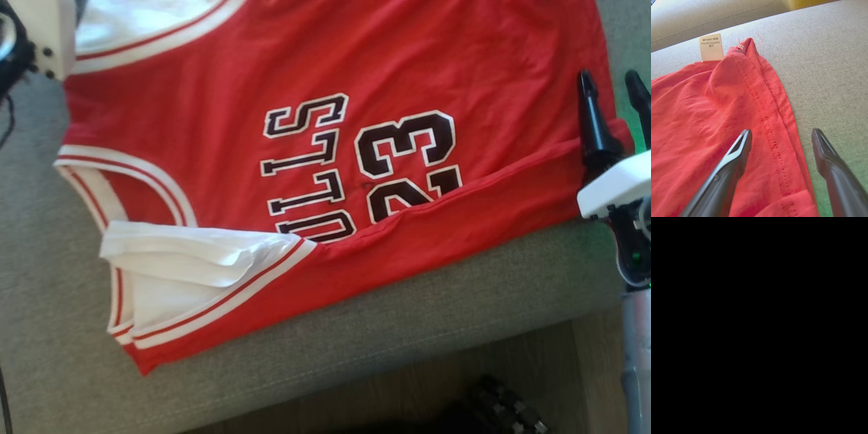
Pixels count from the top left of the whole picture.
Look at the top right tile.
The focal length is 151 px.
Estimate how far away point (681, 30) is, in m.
0.433
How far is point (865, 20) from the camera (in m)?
0.212
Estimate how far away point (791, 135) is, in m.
0.120
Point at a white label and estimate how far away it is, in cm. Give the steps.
Position in the image: (710, 48)
Edges: (700, 49), (722, 46)
Apparent size = √((722 - 700)² + (49 - 46)²) = 22 px
Actual size ≈ 2.8 cm
Depth = focal length · actual size / apparent size = 151 · 2.8 / 22 = 19.2 cm
